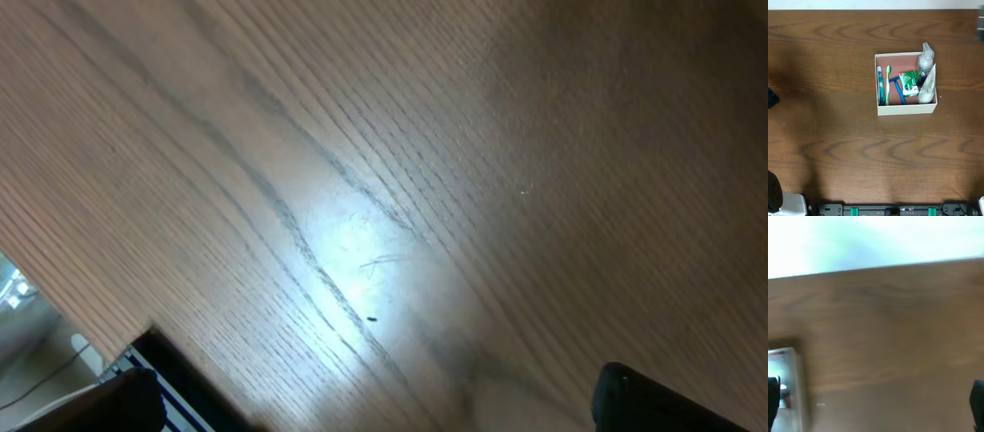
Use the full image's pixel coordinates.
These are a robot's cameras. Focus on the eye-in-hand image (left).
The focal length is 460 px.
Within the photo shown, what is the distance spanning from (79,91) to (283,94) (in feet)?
0.470

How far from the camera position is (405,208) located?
0.261 metres

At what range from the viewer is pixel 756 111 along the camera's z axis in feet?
0.698

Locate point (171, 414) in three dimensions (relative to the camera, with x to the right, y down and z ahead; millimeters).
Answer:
(-157, 147, 324)

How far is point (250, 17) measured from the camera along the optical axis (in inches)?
9.81

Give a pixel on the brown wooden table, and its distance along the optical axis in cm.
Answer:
[377,185], 26.1 cm

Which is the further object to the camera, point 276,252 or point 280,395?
point 280,395

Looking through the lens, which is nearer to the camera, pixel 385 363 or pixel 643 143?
pixel 643 143

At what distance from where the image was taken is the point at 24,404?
4.945 ft

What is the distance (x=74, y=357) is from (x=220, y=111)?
63.23 inches

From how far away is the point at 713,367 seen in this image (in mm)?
249

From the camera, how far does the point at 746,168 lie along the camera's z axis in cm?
22.0

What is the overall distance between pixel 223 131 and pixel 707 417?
0.262 meters

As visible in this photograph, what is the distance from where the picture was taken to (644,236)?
23.8 centimetres

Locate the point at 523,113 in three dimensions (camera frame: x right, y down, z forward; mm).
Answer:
(70, -51, 234)

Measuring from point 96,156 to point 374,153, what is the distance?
19.3 centimetres

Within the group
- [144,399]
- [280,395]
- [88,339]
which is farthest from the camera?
[88,339]

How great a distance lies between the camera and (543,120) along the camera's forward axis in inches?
9.16
